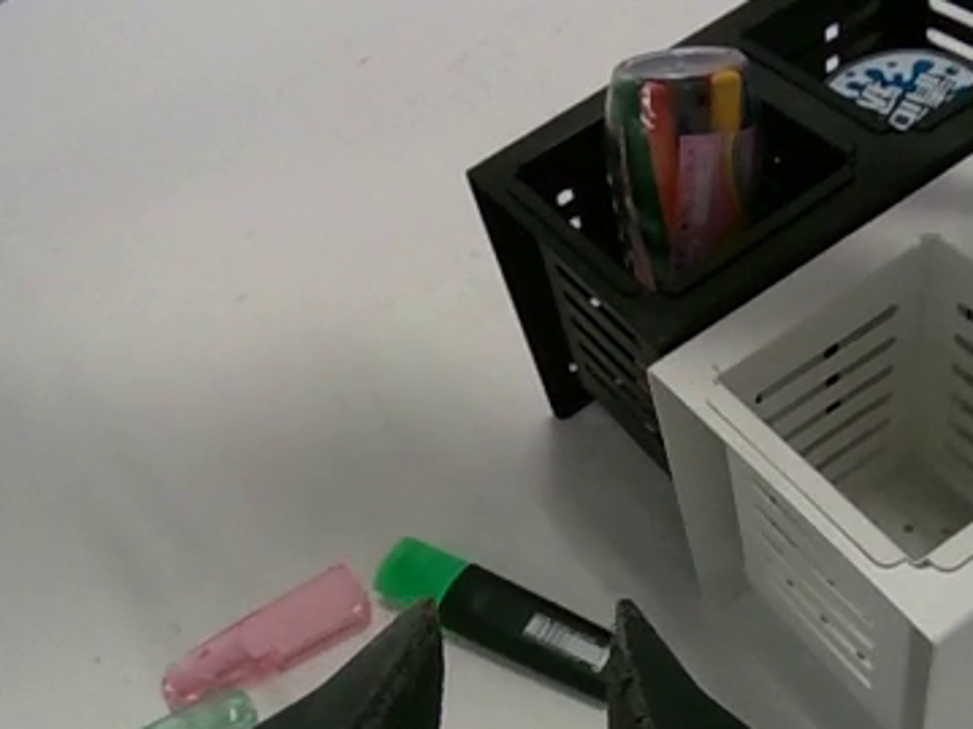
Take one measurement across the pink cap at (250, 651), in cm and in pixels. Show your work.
Physical size: about 8.7 cm
Edges: (165, 699), (364, 588)
Size in the image = sqrt((364 - 165)^2 + (699 - 588)^2) = 228 px
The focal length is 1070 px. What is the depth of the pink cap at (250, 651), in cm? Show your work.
Distance from the camera = focal length * physical size / size in the image = 1070 * 8.7 / 228 = 40.8 cm
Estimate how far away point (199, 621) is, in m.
0.43
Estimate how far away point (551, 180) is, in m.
0.35
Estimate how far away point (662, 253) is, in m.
0.34
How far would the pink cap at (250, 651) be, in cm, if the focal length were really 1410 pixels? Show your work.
Distance from the camera = focal length * physical size / size in the image = 1410 * 8.7 / 228 = 53.8 cm
